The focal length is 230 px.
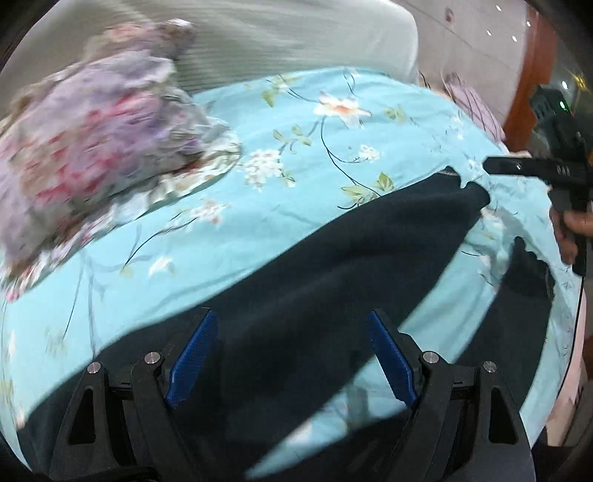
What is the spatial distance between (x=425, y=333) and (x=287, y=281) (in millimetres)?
128

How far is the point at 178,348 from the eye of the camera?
0.258 feet

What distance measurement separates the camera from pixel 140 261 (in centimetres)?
19.5

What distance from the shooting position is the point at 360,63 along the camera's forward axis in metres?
0.424

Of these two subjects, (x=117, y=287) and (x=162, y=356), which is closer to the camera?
(x=162, y=356)

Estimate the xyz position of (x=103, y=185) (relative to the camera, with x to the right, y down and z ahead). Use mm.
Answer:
(-230, -77, 201)

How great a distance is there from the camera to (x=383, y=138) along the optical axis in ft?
1.022

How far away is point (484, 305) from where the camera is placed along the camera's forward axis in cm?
16.8

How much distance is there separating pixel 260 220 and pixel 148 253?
0.123 m

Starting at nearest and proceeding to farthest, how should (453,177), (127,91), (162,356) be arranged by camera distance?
(162,356) < (127,91) < (453,177)

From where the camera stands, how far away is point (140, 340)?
0.489 feet

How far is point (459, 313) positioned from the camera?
0.547 feet

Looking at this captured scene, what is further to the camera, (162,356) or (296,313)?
(296,313)

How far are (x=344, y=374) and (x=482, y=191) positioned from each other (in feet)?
0.970

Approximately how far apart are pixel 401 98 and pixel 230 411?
24.35 inches

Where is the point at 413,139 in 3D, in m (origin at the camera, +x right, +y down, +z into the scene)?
(0.208, -0.186, 0.319)

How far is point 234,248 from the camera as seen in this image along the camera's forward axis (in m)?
0.210

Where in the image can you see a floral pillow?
[92, 148]

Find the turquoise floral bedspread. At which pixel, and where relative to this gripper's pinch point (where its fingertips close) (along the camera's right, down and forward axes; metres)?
(282, 148), offset (-0.012, -0.169, 0.159)
